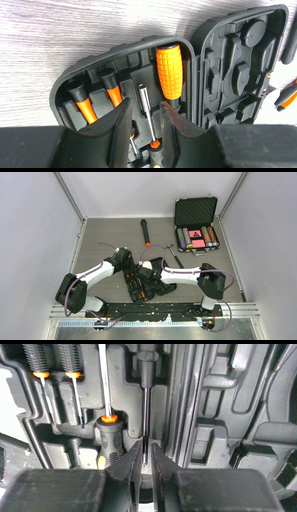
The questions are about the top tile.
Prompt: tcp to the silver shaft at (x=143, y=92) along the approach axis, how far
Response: 12 mm.

